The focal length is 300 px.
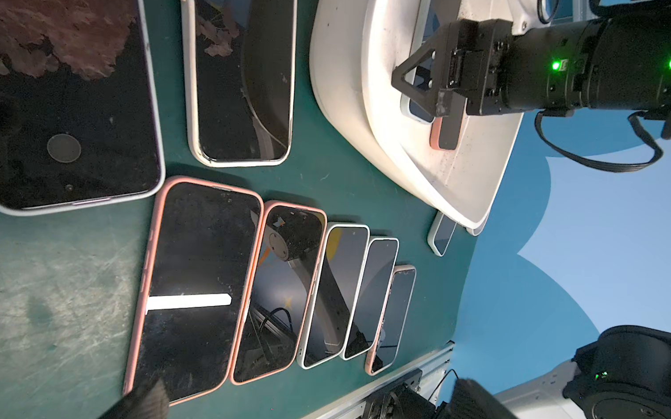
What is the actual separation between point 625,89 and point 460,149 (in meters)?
0.258

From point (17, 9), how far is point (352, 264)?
0.294 metres

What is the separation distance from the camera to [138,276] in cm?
16.9

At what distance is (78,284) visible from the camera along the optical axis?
0.483ft

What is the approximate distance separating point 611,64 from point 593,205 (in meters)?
0.583

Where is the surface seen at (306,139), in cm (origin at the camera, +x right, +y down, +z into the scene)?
(-2.6, -5.4, 25.1)

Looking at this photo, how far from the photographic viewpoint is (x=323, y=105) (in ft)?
0.778

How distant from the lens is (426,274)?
528 millimetres

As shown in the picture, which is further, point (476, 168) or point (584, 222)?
point (584, 222)

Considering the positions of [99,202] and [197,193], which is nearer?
[99,202]

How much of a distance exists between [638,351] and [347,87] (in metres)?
0.344

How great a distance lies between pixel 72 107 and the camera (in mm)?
127

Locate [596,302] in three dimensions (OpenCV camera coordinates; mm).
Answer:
(526, 176, 647)

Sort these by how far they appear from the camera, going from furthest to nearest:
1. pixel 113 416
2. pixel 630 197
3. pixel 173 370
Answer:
pixel 630 197
pixel 173 370
pixel 113 416

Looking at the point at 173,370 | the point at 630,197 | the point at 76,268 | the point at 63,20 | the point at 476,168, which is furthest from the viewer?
the point at 630,197

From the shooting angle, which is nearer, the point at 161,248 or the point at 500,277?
the point at 161,248

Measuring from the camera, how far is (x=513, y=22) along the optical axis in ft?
0.888

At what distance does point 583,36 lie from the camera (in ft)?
0.716

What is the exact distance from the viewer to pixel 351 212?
1.061 feet

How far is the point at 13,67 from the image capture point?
0.366 feet

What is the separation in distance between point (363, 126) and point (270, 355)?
20.0 cm

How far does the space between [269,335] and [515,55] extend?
0.954 ft

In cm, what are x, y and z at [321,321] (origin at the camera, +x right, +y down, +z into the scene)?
(-1.6, 11.1, 31.1)
